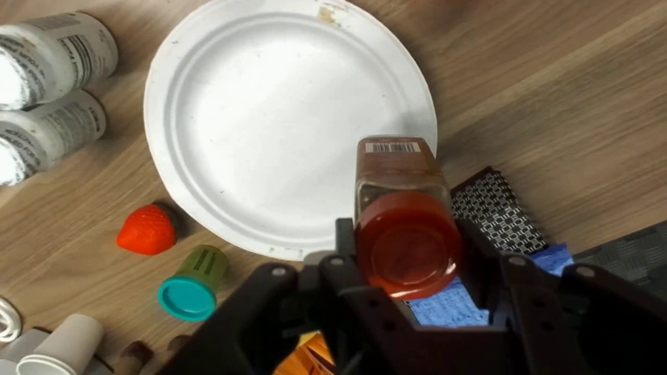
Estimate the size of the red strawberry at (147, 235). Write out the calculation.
Real size ≈ 4.2 cm
Edge pixels: (139, 253), (162, 208)
Size in pixels = sqrt((162 - 139)^2 + (253 - 208)^2) = 51 px
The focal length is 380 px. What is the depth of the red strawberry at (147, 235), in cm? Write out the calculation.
Depth = focal length * real size / size in pixels = 380 * 4.2 / 51 = 31.3 cm
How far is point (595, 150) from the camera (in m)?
0.286
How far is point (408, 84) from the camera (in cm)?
25.5
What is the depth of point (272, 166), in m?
0.317
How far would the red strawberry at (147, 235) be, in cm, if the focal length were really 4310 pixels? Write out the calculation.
Depth = focal length * real size / size in pixels = 4310 * 4.2 / 51 = 354.9 cm
